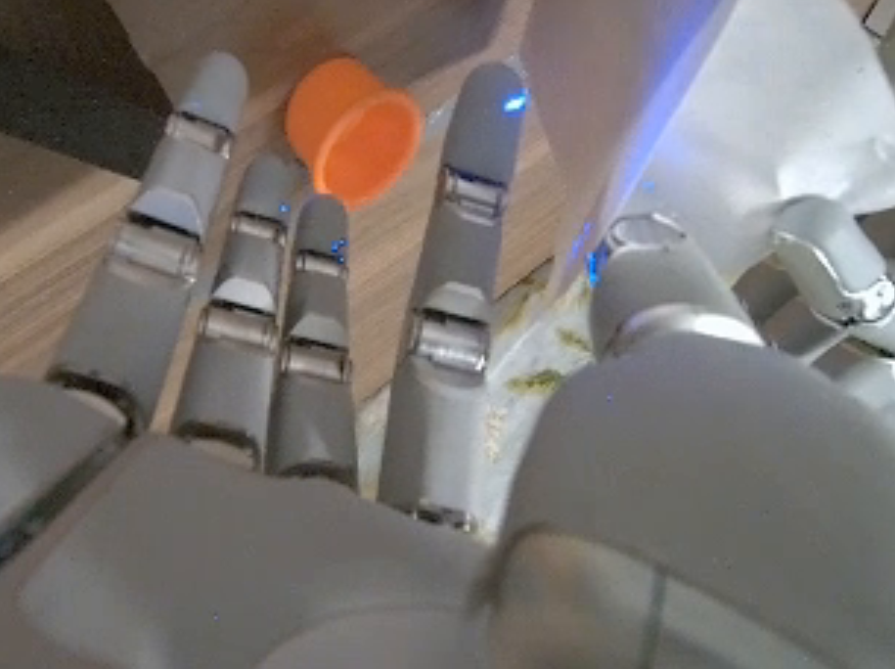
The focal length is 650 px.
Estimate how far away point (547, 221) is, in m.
0.56
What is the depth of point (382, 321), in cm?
50.3
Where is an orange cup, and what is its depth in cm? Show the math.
Pixel: (350, 118)
Edges: (291, 94), (403, 169)
Size in the image = √((403 - 291)² + (169 - 94)²) = 135 px
Physical size ≈ 6.1 cm
Depth = focal length · physical size / size in the image = 650 · 6.1 / 135 = 29.4 cm
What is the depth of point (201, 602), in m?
0.06
